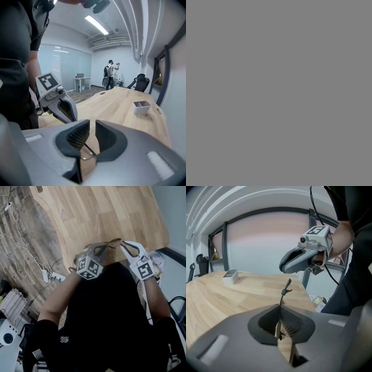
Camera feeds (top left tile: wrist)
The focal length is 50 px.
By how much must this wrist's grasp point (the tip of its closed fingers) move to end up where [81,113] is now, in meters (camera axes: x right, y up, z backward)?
(-0.069, -0.085, -0.242)

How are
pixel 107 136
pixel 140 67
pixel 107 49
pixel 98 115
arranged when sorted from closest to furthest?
1. pixel 107 136
2. pixel 98 115
3. pixel 140 67
4. pixel 107 49

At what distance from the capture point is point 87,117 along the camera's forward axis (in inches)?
12.60

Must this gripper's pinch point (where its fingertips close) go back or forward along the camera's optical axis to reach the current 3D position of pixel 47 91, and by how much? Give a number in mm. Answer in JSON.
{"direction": "forward", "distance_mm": 27}

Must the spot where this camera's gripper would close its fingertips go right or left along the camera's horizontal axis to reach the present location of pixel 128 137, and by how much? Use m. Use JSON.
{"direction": "right", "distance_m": 0.046}

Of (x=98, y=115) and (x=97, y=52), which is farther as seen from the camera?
(x=97, y=52)

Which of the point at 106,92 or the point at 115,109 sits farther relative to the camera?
the point at 106,92

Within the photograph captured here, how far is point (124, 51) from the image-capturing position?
2499mm

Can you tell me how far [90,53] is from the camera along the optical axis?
11.568ft

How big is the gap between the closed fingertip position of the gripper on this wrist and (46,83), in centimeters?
16.3

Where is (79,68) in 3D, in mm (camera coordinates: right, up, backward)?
(-899, 1554, -3283)

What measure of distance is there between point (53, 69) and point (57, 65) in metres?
0.25

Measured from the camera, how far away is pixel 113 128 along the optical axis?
6.9cm

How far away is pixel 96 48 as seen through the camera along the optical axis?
10.165ft

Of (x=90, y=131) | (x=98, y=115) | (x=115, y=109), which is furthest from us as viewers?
(x=115, y=109)

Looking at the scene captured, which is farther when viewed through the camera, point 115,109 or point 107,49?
point 107,49

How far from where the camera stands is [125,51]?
96.67 inches

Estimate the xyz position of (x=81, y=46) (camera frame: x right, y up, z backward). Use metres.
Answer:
(-0.742, 2.955, -2.758)

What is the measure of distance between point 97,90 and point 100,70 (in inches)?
58.77

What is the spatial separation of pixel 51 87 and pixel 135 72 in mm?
3568

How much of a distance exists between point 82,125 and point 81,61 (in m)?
3.87

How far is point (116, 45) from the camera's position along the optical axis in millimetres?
2436

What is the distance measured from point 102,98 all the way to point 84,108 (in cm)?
23.9

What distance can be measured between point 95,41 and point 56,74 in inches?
123.59

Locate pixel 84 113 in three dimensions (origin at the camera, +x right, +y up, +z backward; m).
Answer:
(-0.059, -0.138, -0.346)

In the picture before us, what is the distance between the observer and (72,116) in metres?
0.17

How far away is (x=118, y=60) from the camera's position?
2882 millimetres
